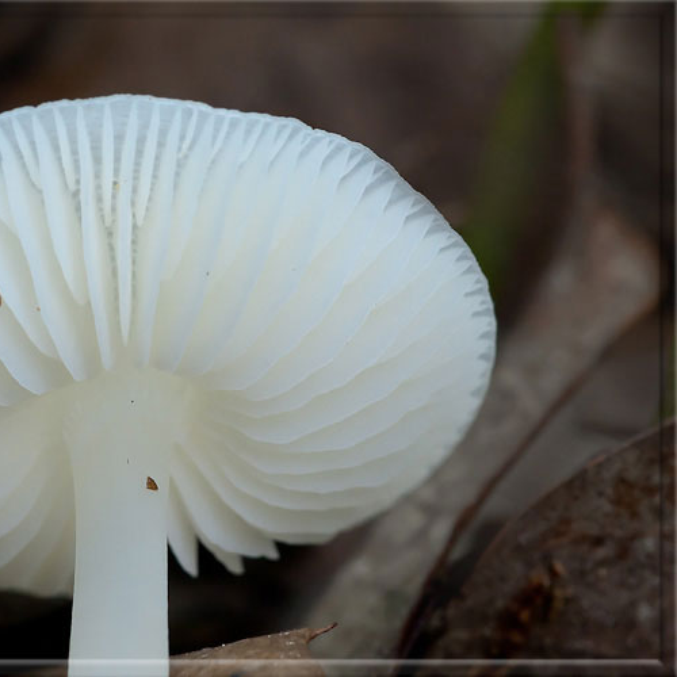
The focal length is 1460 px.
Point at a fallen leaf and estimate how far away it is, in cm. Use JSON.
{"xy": [498, 432], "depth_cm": 7.8}
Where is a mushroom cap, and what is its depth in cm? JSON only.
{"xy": [148, 290], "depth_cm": 5.6}
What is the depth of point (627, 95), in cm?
10.2
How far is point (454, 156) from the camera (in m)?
0.098
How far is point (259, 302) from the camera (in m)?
0.058
